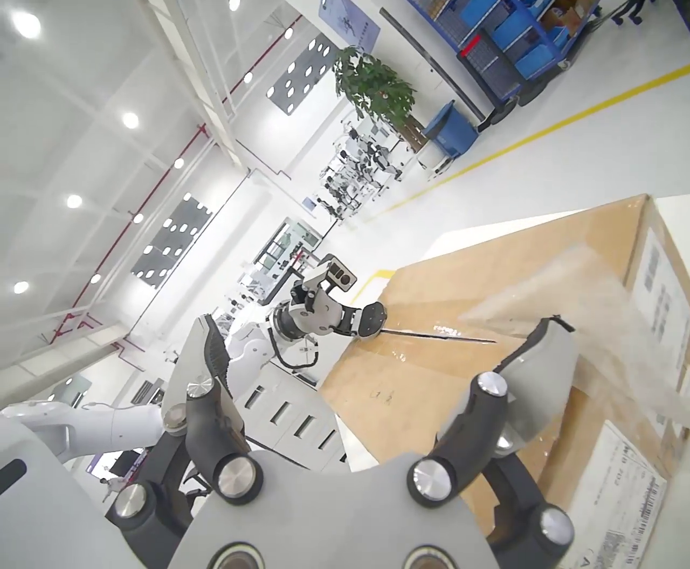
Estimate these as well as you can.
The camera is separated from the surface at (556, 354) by 0.08 meters.
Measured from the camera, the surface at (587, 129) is 1.47 meters away.
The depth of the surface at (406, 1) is 2.27 meters.
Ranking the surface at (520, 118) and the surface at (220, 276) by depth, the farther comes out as the surface at (220, 276).
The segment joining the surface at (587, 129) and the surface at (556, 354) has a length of 2.21 meters.
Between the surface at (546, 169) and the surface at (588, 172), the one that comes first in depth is the surface at (588, 172).
